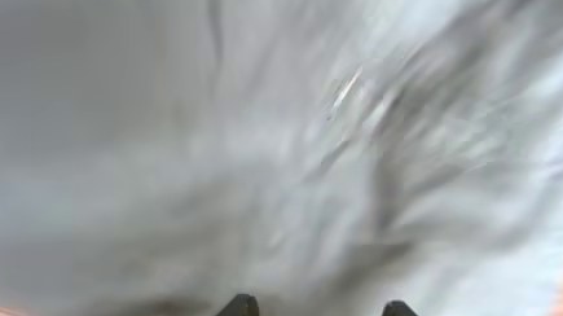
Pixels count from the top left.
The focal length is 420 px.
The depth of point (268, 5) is 22.6 centimetres.
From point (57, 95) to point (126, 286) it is 9.9 centimetres.
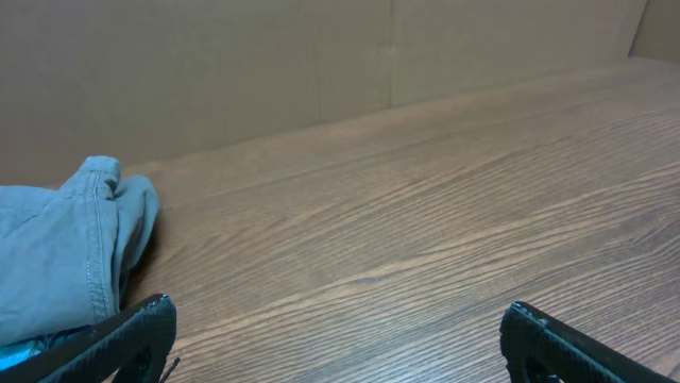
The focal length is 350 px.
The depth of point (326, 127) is 62.9 centimetres.
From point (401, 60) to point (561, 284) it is 47.7 centimetres.
